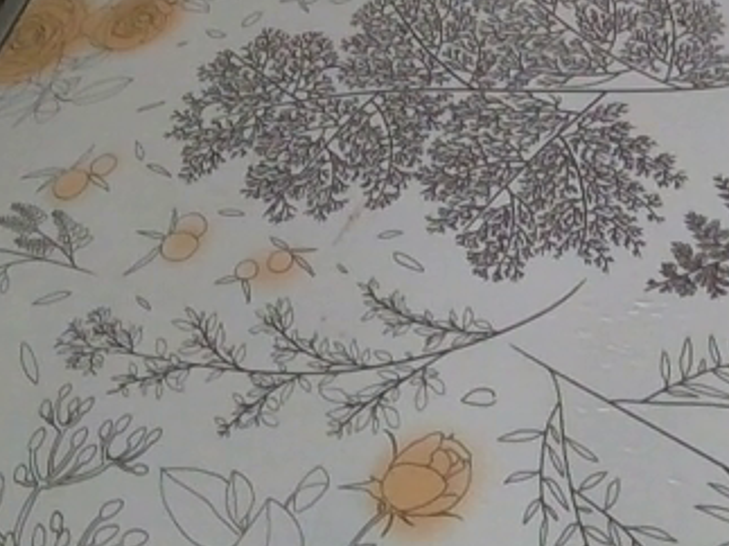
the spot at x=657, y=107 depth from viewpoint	21.5 cm
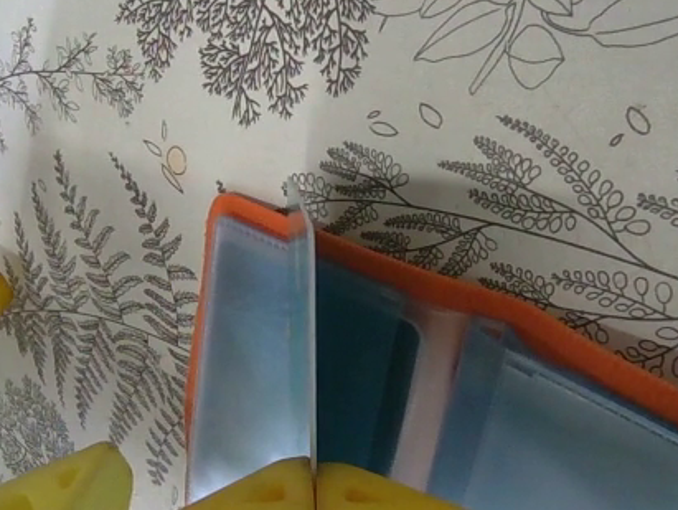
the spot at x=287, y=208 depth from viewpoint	14.1 cm
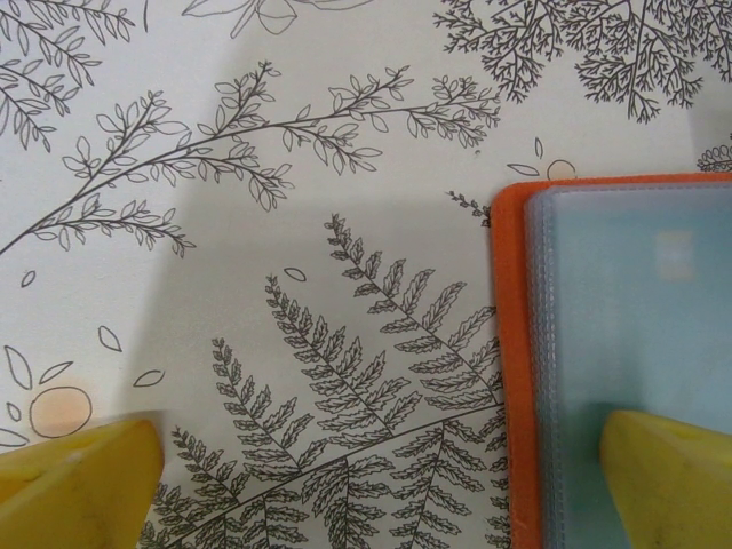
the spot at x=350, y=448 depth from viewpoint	9.9 cm
